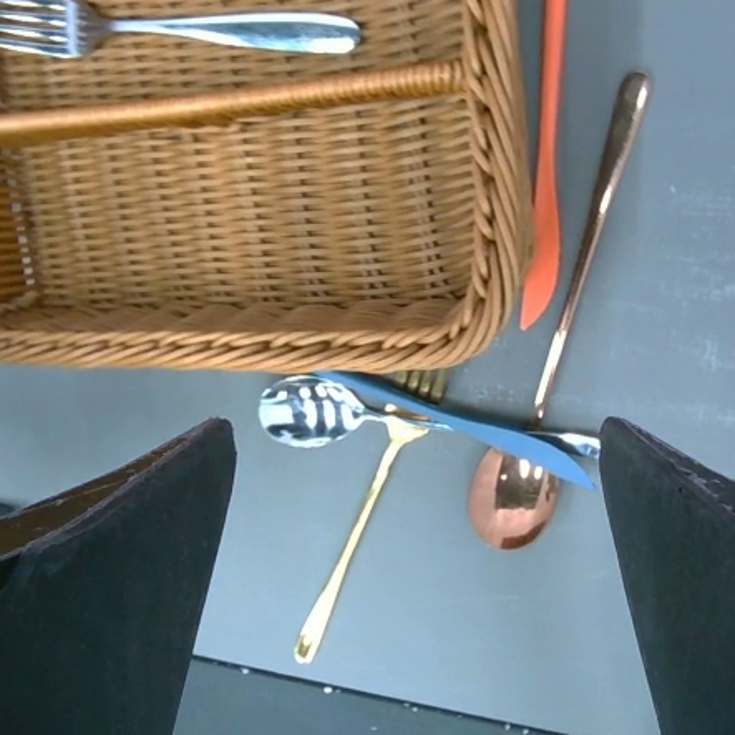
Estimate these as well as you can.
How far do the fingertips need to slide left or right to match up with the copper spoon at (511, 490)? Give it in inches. right: 1.5 inches
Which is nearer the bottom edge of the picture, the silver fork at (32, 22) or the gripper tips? the gripper tips
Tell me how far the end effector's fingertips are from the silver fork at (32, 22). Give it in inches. 11.6 inches
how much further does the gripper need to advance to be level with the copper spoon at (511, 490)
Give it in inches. 2.2 inches
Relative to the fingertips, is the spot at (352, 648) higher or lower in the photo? lower
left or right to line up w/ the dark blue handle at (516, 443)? right
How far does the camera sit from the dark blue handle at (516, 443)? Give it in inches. 11.5 inches
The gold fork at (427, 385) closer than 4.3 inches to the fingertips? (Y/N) N
